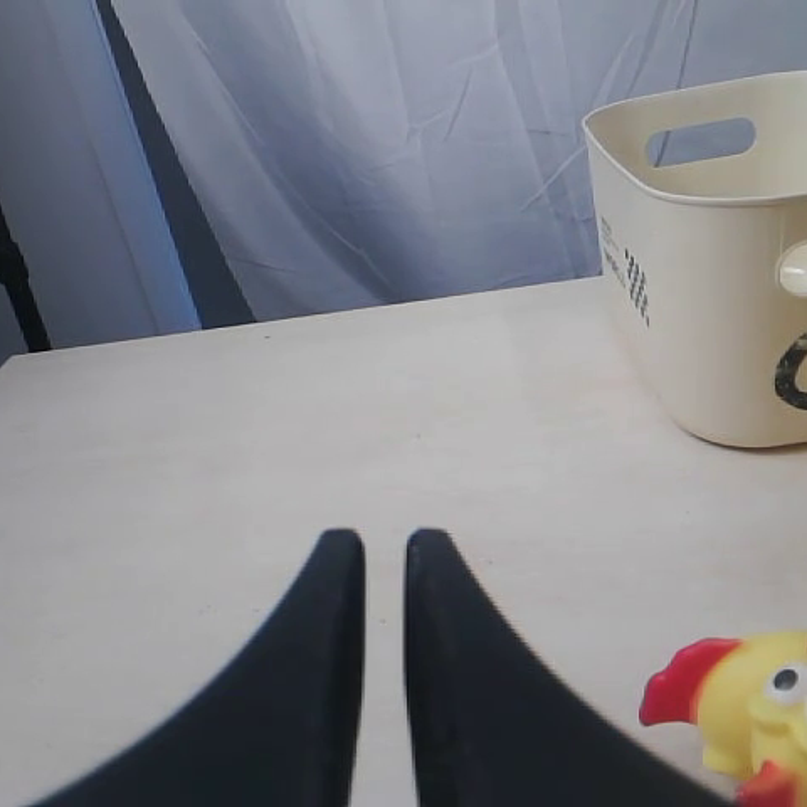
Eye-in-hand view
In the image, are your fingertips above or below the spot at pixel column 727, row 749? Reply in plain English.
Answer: In the image, the fingertips are above the spot at pixel column 727, row 749.
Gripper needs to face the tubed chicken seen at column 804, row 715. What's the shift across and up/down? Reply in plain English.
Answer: Go 11.6 cm to the right and 10.0 cm down.
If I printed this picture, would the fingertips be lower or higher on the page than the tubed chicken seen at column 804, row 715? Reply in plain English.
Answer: In the picture, the fingertips appear higher than the tubed chicken seen at column 804, row 715.
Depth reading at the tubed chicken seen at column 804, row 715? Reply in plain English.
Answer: Somewhere near 23.1 cm.
